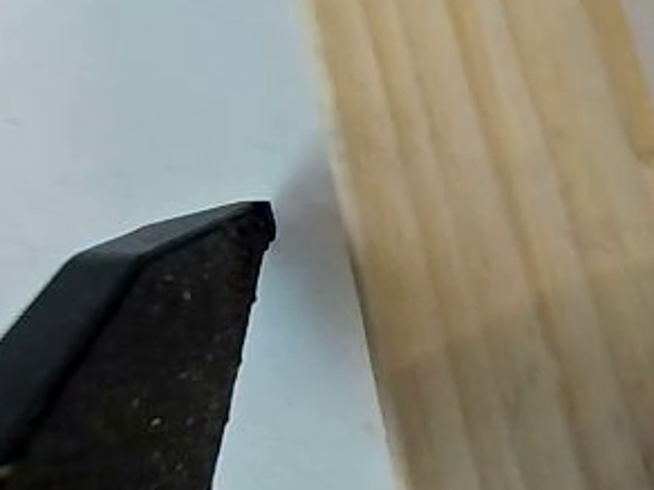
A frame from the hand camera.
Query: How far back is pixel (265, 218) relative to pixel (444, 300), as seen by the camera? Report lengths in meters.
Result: 0.023 meters
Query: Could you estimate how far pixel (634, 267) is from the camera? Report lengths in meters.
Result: 0.075 meters
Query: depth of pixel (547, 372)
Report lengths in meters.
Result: 0.077 meters
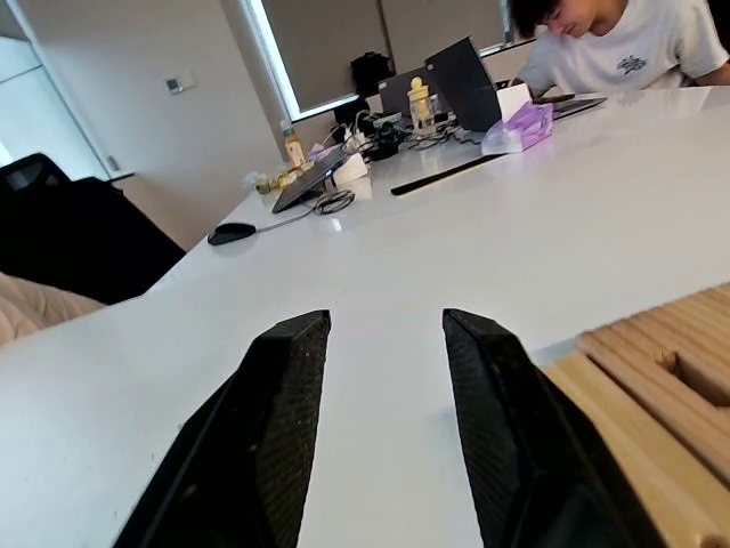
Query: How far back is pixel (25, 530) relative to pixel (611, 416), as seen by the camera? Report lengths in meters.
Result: 0.068 meters
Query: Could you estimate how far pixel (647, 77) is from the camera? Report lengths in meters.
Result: 0.889 meters
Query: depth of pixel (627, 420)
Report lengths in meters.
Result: 0.149 meters
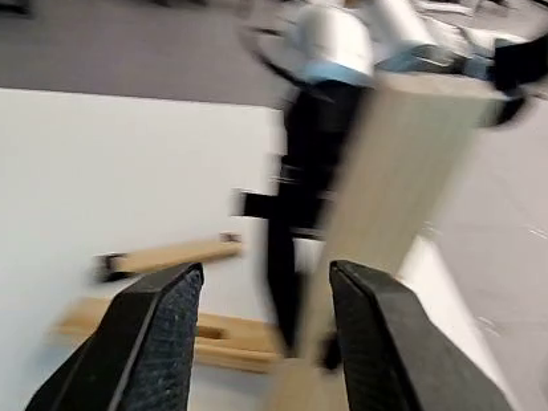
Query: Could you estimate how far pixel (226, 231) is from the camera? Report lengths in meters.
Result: 0.410 meters
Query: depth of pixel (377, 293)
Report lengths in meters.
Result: 0.073 meters
